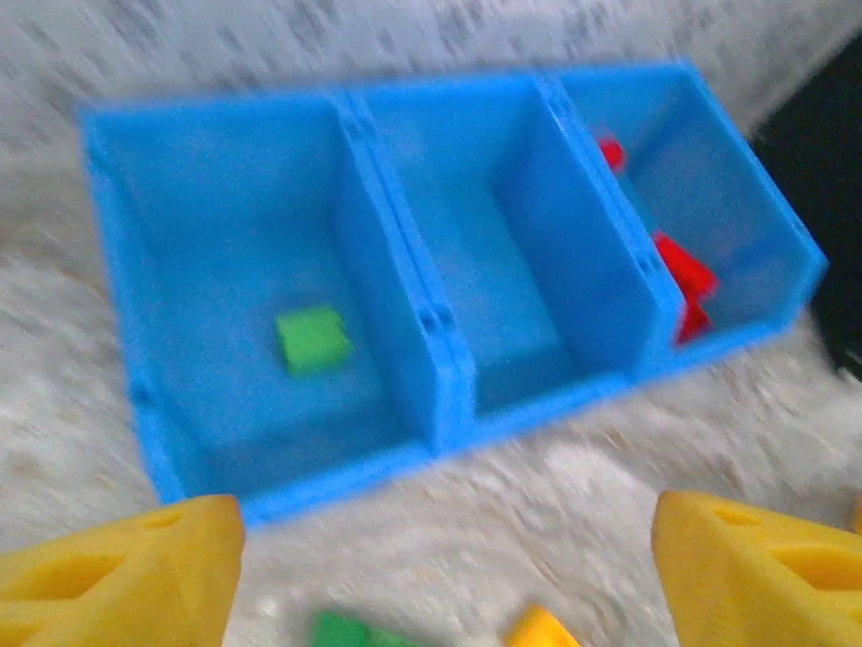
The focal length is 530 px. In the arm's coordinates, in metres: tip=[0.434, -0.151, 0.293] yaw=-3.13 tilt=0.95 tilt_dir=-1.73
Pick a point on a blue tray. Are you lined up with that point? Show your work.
Blue tray: pixel (216, 121)
Spot straight below the gripper: (342, 576)
Gap right in the picture ≈ -0.105 m
Gap up in the picture ≈ 0.244 m
Picture right, in the arm's axes = (cos(yaw), sin(yaw)) = (cos(-3.13), sin(-3.13)) = (-1.000, -0.012)
Picture up, in the arm's axes = (-sin(yaw), cos(yaw)) = (0.012, -1.000)
Move = gap right × picture right + gap up × picture up = -0.105 × (-1.000, -0.012) + 0.244 × (0.012, -1.000) = (0.108, -0.243) m
Goal = tip + move = (0.434, -0.151) + (0.108, -0.243) = (0.542, -0.394) m
Length of the move = √(0.108² + (-0.243)²) = 0.266 m
Lined up (within 0.02 m)? 0.266 ≥ 0.02, so no
